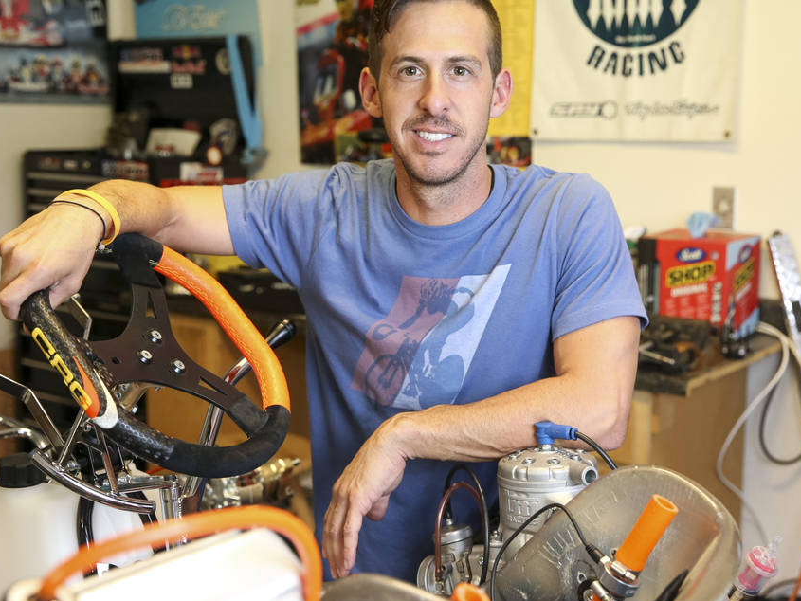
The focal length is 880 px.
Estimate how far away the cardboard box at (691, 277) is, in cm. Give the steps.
Endpoints: (638, 282), (759, 282)
True span ≈ 30.3 cm
Span in the image = 759 - 638 = 121 px
Depth = focal length * true span / span in the image = 880 * 30.3 / 121 = 220.4 cm
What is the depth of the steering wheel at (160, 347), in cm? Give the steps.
Endpoints: (107, 245), (269, 459)
True span ≈ 27.5 cm
Span in the image = sqrt((269 - 107)^2 + (459 - 245)^2) = 268 px
Depth = focal length * true span / span in the image = 880 * 27.5 / 268 = 90.3 cm
